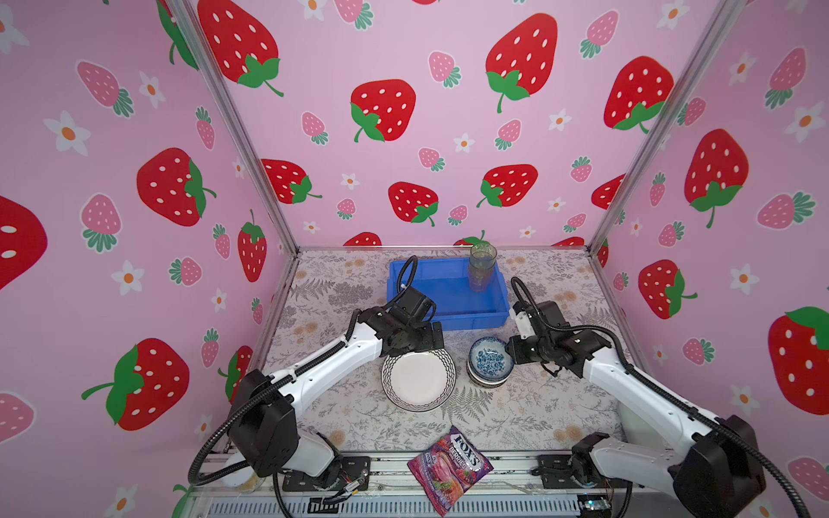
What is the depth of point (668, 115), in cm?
86.3
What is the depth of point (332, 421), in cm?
84.0
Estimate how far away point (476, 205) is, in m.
1.137
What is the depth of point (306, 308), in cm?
106.9
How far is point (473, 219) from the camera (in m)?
1.173
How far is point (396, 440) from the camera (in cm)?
80.8
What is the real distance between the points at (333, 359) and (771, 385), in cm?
82.9
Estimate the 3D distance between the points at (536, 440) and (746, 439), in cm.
46.5
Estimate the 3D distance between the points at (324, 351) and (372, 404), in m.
0.428
